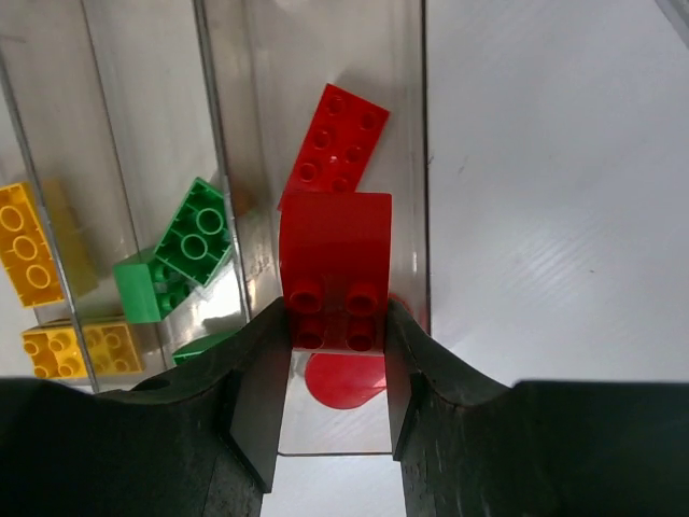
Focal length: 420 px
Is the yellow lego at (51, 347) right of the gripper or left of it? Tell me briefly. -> Relative to my fingers, the yellow lego at (51, 347) is on my left.
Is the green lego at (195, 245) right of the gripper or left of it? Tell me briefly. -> Relative to my fingers, the green lego at (195, 245) is on my left.
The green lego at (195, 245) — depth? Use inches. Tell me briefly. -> In camera coordinates, the green lego at (195, 245) has a depth of 8 inches.
